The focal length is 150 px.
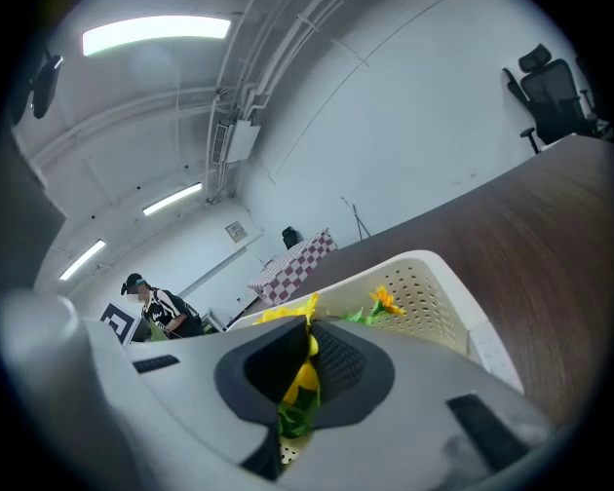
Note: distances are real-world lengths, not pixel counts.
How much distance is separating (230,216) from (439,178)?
4.603m

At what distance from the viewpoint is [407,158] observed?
1.343 meters

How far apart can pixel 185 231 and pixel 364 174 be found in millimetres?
4225

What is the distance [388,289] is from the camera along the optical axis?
13.1cm

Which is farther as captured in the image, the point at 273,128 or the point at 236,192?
the point at 236,192

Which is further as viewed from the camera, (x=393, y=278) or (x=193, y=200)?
(x=193, y=200)

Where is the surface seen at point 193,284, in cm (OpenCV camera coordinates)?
(-282.2, 99.9, 308.1)

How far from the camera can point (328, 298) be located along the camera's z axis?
0.167m

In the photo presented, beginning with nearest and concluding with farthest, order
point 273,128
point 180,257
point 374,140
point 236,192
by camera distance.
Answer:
point 374,140 → point 273,128 → point 180,257 → point 236,192

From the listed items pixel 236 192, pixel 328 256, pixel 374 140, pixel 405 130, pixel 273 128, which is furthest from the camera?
pixel 236 192

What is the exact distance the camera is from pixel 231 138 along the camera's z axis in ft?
6.390

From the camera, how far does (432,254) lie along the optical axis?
0.299 ft

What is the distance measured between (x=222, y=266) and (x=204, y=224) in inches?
49.18

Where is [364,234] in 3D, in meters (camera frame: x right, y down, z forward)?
(0.927, -0.180, 2.290)

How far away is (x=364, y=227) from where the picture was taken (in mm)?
2087

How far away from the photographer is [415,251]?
10.8cm

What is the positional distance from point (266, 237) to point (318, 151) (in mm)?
3013

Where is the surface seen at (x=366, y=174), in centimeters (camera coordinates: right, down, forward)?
(80.3, -94.5, 176.7)

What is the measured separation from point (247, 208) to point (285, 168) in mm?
2199

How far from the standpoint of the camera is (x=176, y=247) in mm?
2997

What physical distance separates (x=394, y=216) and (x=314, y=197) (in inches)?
53.19

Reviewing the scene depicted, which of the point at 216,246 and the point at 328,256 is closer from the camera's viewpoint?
the point at 328,256

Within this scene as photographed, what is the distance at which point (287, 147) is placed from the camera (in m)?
2.225
